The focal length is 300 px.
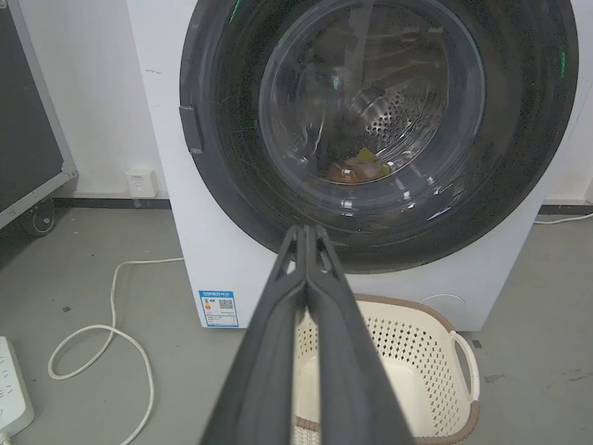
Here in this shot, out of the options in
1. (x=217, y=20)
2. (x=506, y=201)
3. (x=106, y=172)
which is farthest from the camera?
(x=106, y=172)

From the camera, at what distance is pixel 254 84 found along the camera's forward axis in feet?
1.333

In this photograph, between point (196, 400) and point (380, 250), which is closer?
point (380, 250)

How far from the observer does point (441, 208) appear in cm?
44.4

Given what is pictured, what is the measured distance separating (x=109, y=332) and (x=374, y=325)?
0.595m

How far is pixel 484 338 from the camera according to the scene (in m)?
0.662

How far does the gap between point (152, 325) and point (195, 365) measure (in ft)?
0.548

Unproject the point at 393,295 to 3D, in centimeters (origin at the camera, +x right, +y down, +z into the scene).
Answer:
(19.2, 14.4, 58.9)

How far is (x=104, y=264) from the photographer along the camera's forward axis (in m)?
0.915

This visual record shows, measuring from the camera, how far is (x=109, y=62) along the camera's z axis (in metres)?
0.904

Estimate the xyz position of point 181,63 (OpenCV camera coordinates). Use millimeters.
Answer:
(-141, -193, 367)

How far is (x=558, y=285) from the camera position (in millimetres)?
783

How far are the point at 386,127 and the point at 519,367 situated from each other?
1.887 ft

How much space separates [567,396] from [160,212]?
1.261 metres

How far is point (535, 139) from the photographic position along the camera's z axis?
0.368 metres

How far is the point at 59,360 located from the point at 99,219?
0.602 meters

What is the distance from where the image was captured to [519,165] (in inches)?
15.30

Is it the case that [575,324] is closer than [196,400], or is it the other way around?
[196,400]

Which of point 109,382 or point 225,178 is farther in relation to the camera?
point 109,382

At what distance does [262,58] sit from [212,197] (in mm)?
221

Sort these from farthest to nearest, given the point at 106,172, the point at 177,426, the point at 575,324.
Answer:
1. the point at 106,172
2. the point at 575,324
3. the point at 177,426

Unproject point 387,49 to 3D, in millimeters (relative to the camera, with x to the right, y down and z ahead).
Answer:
(123, -233, 392)

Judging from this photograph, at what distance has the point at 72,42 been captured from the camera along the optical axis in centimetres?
87.6
